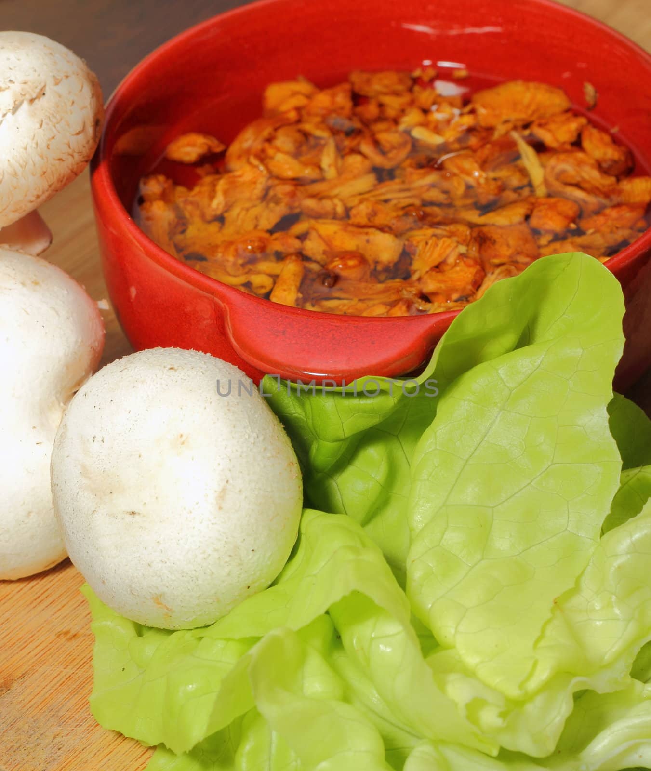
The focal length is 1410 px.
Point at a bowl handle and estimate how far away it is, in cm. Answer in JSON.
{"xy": [330, 341], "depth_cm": 29.7}
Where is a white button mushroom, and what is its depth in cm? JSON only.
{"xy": [174, 487], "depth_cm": 29.0}
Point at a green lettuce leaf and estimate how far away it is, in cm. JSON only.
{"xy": [518, 473], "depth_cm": 29.5}
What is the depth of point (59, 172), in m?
0.336
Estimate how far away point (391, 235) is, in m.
0.350
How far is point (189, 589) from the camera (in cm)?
29.2
